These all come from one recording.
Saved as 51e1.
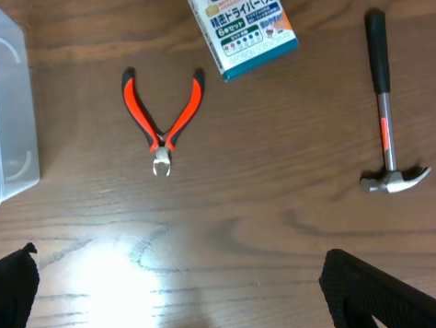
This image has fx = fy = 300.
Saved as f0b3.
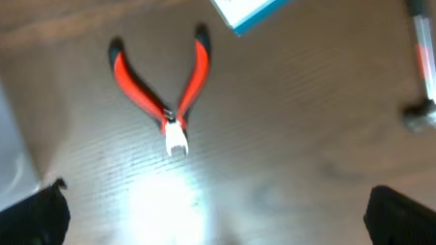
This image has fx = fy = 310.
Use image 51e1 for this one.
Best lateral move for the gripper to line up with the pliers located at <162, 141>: left.
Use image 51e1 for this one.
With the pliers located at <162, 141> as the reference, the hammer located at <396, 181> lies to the right in the picture.
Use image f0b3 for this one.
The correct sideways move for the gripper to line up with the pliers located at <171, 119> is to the left.
